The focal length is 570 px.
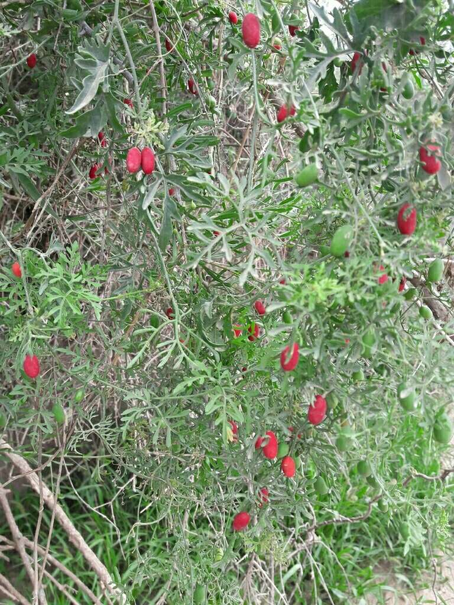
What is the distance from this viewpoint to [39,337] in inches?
32.6

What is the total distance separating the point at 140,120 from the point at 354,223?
1.06 feet

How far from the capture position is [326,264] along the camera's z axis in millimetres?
721

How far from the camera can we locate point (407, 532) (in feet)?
3.29

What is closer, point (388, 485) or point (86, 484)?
point (388, 485)

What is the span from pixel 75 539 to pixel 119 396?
0.57m

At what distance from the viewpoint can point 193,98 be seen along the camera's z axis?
46.7 inches

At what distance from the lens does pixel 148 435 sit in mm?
1164

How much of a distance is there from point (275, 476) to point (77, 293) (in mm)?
439

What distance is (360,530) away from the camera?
6.98ft

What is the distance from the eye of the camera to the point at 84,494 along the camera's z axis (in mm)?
2100

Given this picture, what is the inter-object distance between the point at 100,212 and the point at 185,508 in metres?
0.75

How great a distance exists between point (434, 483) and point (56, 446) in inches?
42.8

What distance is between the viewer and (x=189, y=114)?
114 cm

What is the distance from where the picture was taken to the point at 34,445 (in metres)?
1.10

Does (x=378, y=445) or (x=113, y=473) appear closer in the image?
(x=378, y=445)

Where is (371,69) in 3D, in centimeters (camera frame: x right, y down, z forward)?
(18, -30, 72)

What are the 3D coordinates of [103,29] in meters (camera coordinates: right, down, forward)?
(-0.23, -0.52, 1.07)

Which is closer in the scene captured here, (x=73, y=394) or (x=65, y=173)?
(x=73, y=394)

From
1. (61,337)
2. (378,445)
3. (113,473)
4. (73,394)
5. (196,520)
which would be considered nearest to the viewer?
(378,445)

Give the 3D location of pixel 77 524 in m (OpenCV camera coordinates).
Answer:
(-0.54, 0.80, 2.04)

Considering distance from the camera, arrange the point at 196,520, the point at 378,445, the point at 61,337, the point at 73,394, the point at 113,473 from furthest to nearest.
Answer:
the point at 196,520 > the point at 61,337 > the point at 113,473 > the point at 73,394 > the point at 378,445

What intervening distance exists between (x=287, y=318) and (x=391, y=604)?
62.6 inches
